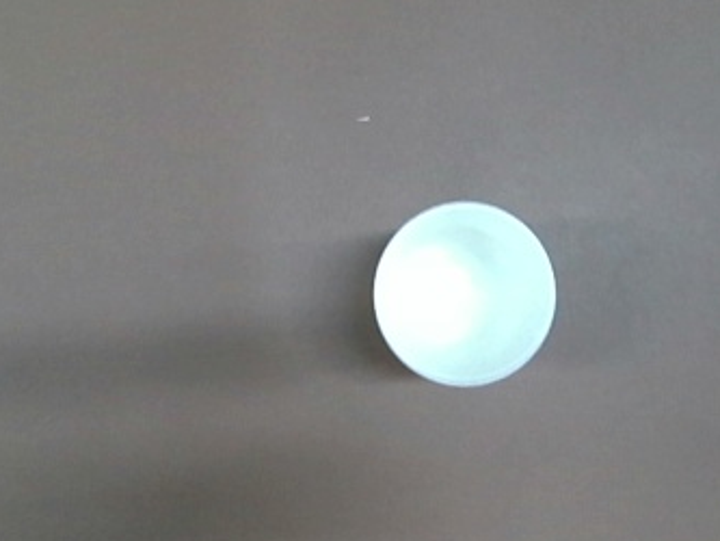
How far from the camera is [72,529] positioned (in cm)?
43.3

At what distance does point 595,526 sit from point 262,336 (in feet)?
0.656

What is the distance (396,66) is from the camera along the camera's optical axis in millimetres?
434

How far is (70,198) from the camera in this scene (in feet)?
1.432

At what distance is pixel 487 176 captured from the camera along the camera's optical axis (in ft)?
1.418

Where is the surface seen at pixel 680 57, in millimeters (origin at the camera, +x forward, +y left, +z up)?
(431, -163, 108)

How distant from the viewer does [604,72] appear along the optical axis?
432 millimetres

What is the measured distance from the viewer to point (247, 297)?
1.422 feet

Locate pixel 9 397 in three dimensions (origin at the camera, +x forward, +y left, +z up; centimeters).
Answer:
(43.5, 18.3, -6.6)

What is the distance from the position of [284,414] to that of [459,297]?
4.34 inches

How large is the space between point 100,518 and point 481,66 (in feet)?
1.005

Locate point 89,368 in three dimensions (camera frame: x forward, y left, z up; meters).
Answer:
(0.434, 0.141, -0.052)

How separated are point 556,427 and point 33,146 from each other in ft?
1.006

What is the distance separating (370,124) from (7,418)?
9.57 inches

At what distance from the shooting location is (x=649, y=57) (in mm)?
432

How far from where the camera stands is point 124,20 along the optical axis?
0.438 m

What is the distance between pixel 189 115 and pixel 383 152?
10.1 cm

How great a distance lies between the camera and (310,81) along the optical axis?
0.435 meters
